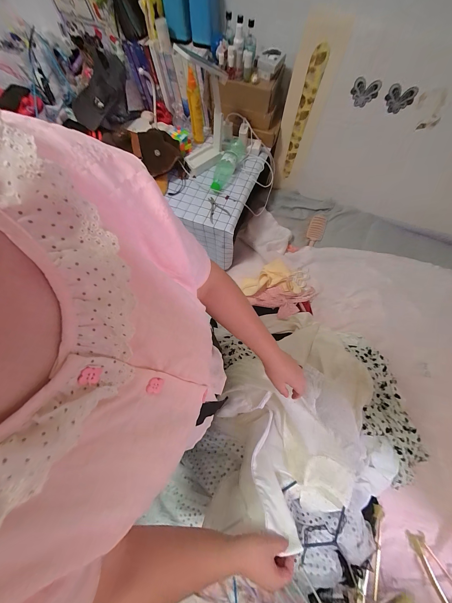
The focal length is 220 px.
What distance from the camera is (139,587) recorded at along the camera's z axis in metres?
0.28

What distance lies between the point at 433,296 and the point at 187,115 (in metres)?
1.21

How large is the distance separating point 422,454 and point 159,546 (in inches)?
31.41

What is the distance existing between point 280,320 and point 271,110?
753 mm

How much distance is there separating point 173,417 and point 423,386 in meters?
1.07

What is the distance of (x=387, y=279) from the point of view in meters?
0.93

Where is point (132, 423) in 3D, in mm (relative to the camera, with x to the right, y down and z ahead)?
(-85, 111, 203)

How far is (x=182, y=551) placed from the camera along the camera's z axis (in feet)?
1.04

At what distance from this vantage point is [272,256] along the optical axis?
96.0 cm

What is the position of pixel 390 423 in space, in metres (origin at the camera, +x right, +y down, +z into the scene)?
(0.496, 0.368, 0.672)

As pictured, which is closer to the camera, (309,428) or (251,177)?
(309,428)

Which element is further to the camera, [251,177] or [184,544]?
[251,177]

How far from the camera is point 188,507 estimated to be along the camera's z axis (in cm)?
55.2

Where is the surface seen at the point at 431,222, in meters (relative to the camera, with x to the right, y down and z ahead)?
(0.893, -0.342, 0.972)

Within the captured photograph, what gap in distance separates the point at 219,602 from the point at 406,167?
5.027 ft

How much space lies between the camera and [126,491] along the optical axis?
19.3 centimetres

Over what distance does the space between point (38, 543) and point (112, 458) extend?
5.7cm

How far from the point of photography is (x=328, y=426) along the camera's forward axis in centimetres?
55.9

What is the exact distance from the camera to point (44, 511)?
0.15 meters

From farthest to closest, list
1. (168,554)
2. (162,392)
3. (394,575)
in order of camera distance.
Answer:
1. (394,575)
2. (168,554)
3. (162,392)

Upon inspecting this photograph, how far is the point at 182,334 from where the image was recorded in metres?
0.24

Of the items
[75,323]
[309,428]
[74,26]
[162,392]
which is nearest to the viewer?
[75,323]

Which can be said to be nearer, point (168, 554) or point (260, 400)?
point (168, 554)
